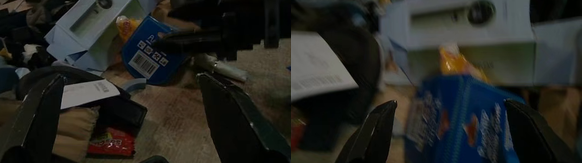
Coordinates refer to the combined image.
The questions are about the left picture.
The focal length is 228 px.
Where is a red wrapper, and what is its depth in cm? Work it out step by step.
Position in the image: (111, 142)
Opposite edges: (110, 155), (112, 128)
Size in the image = √((112 − 110)² + (155 − 128)²) = 27 px
Physical size ≈ 2.5 cm
Depth = focal length × physical size ÷ size in the image = 228 × 2.5 ÷ 27 = 21.1 cm
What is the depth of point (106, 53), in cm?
32.9
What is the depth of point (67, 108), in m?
0.203
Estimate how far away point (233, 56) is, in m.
0.252
